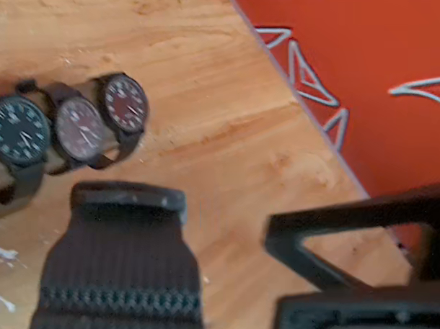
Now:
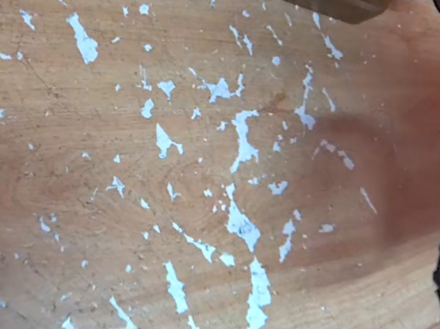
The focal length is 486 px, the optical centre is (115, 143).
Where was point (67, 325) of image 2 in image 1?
out of view
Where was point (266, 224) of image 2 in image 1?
out of view
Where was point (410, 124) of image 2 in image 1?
hidden
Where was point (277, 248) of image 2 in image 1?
out of view
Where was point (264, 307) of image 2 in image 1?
out of view
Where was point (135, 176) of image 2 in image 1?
out of view
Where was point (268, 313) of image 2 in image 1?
out of view
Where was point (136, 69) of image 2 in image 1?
out of view
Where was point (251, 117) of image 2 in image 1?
out of view
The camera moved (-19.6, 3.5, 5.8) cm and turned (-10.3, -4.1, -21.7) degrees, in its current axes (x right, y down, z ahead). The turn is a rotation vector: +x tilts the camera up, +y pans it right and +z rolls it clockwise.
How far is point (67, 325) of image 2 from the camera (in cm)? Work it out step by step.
Same point in image 1: out of view, so can't triangulate
Estimated depth ≈ 17.5 cm
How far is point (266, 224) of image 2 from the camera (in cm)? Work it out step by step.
Same point in image 1: out of view, so can't triangulate
Estimated depth ≈ 23.9 cm
